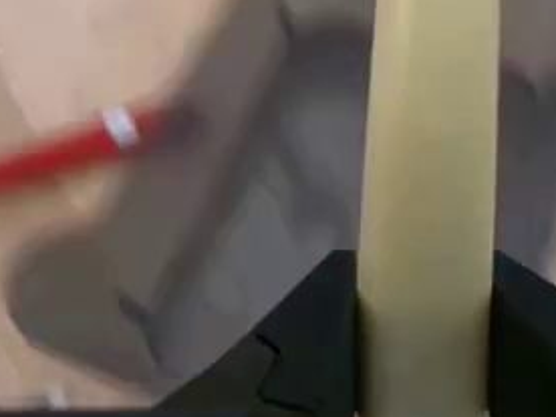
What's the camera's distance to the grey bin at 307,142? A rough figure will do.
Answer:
approx. 28 cm
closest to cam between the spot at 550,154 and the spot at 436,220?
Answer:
the spot at 436,220
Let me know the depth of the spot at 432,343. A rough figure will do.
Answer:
approx. 8 cm
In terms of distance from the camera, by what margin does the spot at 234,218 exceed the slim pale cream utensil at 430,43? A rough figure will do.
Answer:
approx. 19 cm
